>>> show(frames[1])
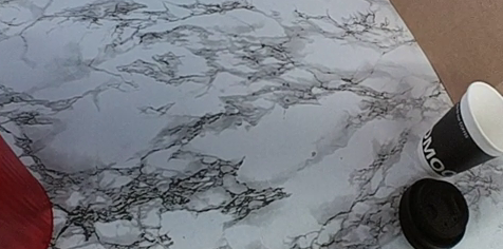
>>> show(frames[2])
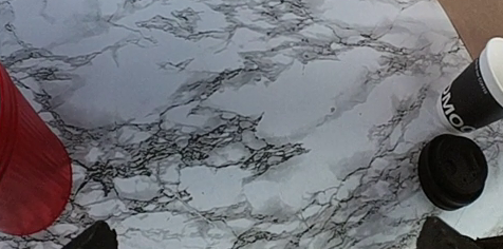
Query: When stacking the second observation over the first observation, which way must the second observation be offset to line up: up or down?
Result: down
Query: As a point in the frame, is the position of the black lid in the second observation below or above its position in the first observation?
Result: above
